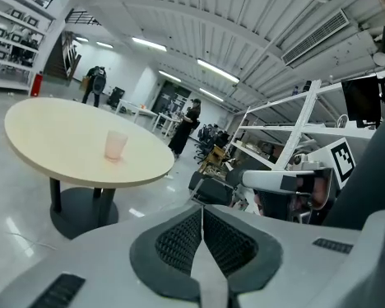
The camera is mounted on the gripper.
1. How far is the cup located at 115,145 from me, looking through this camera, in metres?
The camera is 0.43 m from the cup located at 115,145.
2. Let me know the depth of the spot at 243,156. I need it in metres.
Roughly 3.42 m from the viewpoint.
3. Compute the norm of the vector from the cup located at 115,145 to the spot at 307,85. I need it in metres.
My estimate is 1.89 m.
